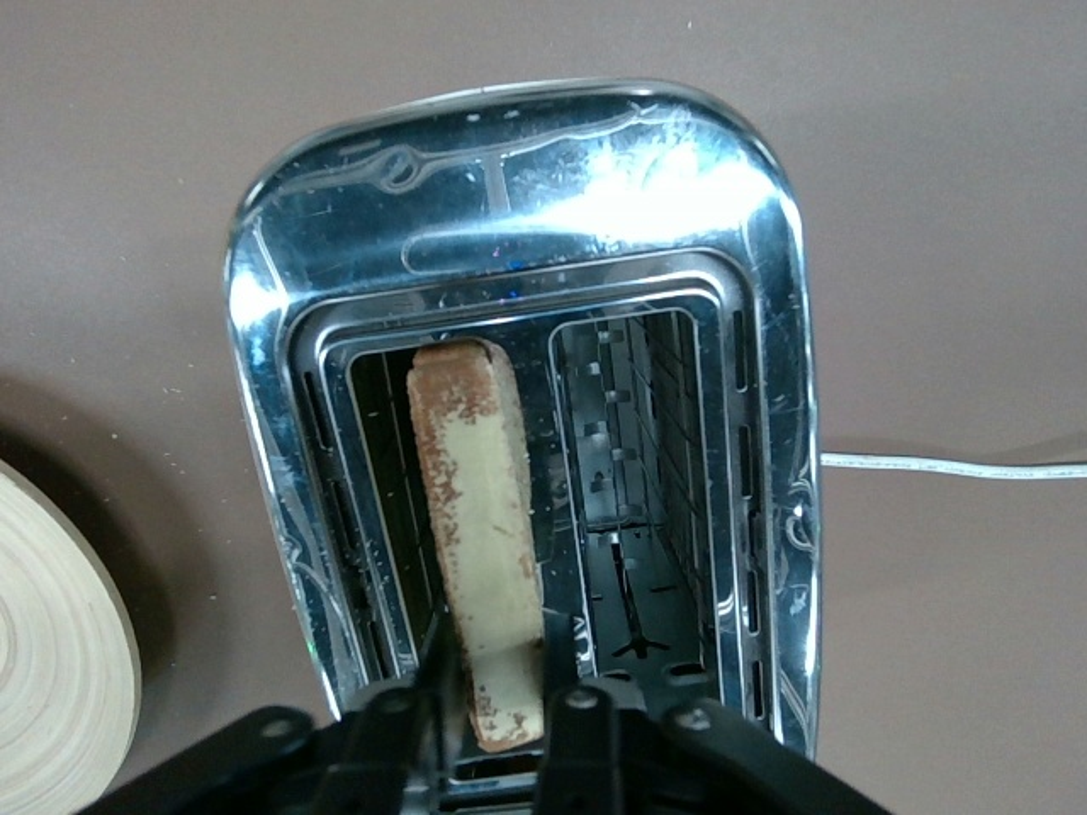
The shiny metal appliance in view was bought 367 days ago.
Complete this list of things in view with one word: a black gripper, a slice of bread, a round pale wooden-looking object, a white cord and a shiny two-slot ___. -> Toaster
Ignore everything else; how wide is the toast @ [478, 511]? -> 22 millimetres
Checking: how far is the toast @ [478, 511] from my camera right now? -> 146 millimetres
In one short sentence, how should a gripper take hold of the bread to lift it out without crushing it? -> Close the fingers gently on the two flat faces of the slice and pull it straight up out of the slot.
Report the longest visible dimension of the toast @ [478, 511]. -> 95 millimetres
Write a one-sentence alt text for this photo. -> A black gripper reaches over a shiny metal two-slot toaster with a slice of bread in its left slot.
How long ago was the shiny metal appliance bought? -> 367 days ago
